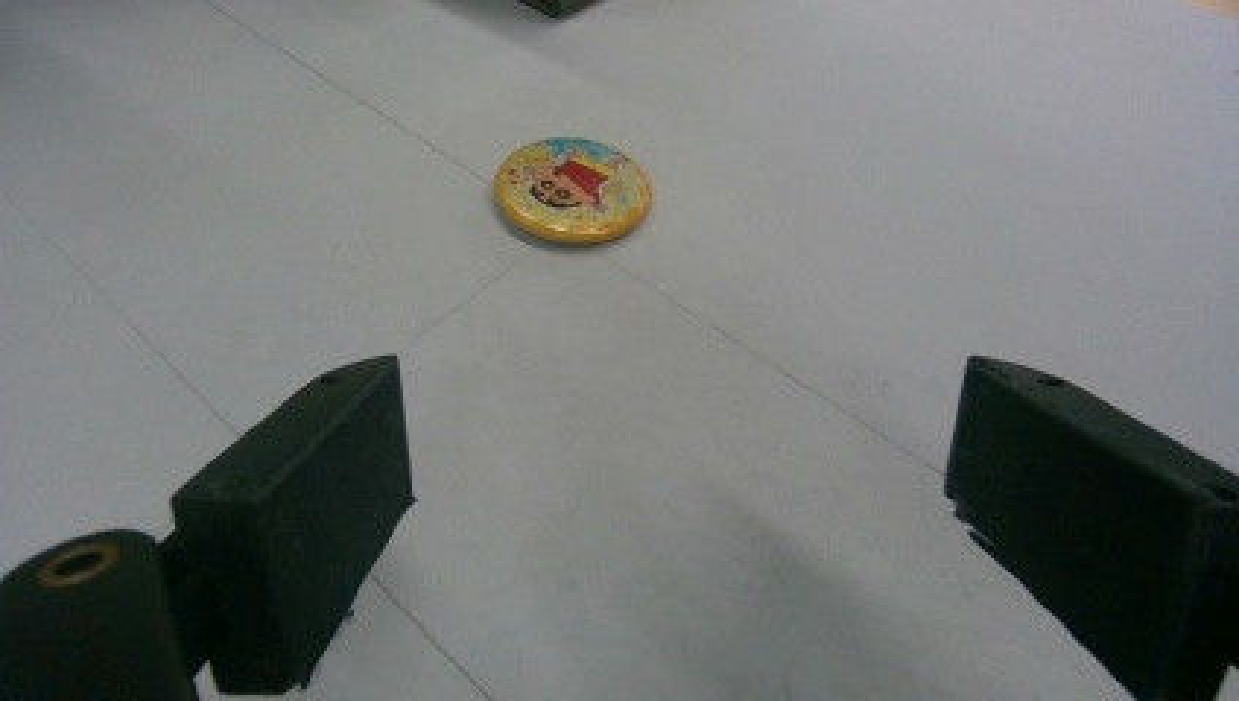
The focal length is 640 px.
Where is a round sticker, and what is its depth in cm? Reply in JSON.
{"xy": [571, 182], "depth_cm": 17.6}
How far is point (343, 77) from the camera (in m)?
0.210
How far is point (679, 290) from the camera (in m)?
0.165
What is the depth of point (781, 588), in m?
0.123
